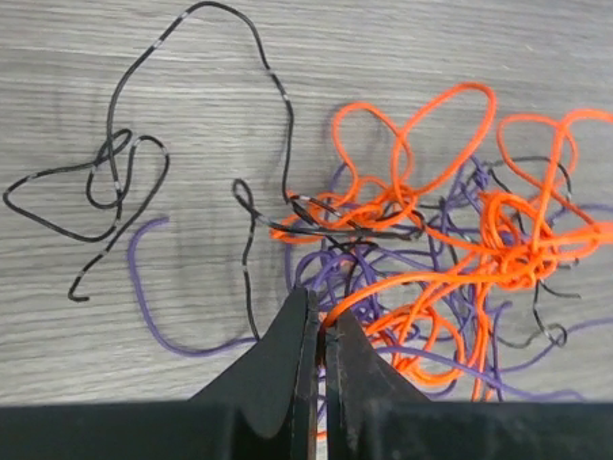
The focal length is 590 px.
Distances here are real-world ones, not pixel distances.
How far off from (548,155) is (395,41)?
0.321 feet

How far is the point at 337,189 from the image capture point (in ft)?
0.778

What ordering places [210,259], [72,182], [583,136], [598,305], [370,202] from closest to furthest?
[72,182], [210,259], [370,202], [583,136], [598,305]

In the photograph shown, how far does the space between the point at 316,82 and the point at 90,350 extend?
0.424 ft

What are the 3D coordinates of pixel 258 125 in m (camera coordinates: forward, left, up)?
(0.221, 0.018, 0.039)

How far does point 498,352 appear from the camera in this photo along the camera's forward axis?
28.2 centimetres

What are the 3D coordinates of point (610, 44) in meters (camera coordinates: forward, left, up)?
(0.280, -0.149, 0.091)

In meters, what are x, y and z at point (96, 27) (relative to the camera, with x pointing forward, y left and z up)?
(0.196, 0.068, 0.066)

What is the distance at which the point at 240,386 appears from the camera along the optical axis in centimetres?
8.6

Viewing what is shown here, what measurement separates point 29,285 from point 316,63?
13.0 centimetres

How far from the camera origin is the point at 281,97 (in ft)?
0.730

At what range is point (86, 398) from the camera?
212 mm

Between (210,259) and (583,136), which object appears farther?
(583,136)

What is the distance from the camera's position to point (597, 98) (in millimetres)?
282

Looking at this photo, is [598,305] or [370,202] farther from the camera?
[598,305]

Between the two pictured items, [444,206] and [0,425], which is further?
[444,206]

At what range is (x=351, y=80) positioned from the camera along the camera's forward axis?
232 millimetres

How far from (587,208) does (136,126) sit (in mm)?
221

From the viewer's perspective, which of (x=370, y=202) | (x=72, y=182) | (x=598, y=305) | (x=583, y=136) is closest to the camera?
(x=72, y=182)

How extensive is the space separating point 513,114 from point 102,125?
17.6 cm

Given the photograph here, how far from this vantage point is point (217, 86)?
8.40 inches

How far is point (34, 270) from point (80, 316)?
0.022 meters

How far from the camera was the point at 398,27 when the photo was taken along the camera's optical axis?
0.776 ft
